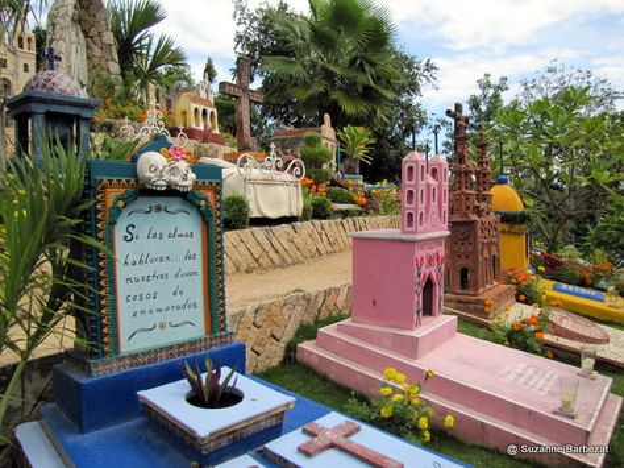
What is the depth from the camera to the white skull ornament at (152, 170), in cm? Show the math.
Edge pixels: (152, 151), (152, 189)
Actual size across the line of sight ≈ 22.9 cm
Apparent size = 189 − 151 = 38 px
Focal length ≈ 450 px
Depth = focal length × actual size / apparent size = 450 × 22.9 / 38 = 271.2 cm
